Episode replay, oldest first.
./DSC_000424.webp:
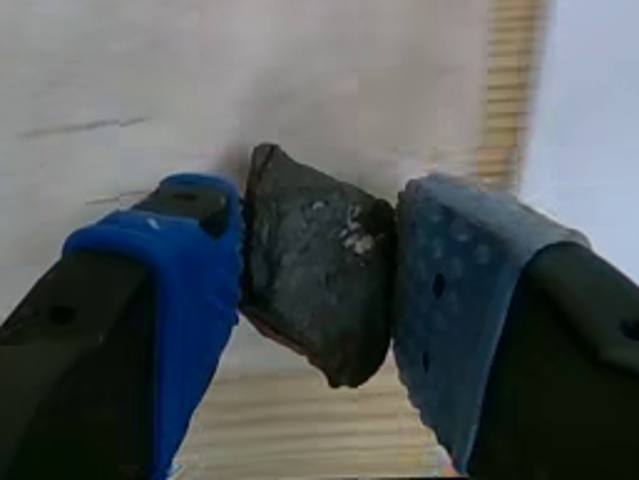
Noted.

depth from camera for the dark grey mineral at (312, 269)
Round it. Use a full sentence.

The camera sees the dark grey mineral at (312, 269) at a depth of 0.14 m.

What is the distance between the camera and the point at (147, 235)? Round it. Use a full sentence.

The estimated depth of the point at (147, 235) from the camera is 0.12 m.

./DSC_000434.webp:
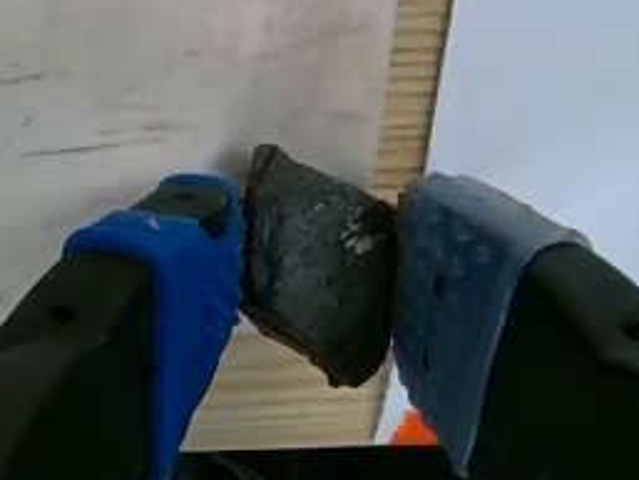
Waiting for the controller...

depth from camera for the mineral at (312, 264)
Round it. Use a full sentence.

The camera is separated from the mineral at (312, 264) by 0.14 m.

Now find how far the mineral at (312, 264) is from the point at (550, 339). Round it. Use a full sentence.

A string stretched from the point at (550, 339) to the mineral at (312, 264) would measure 0.04 m.

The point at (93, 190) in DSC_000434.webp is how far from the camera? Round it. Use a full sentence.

The distance between the lens and the point at (93, 190) in DSC_000434.webp is 0.12 m.

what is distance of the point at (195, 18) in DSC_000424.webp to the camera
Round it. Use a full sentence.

Measured from the camera, the point at (195, 18) in DSC_000424.webp is 0.11 m away.

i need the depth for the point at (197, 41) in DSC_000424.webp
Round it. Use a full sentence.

The depth of the point at (197, 41) in DSC_000424.webp is 0.11 m.

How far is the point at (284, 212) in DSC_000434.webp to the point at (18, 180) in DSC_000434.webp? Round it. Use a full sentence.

The segment joining the point at (284, 212) in DSC_000434.webp and the point at (18, 180) in DSC_000434.webp has a length of 0.04 m.

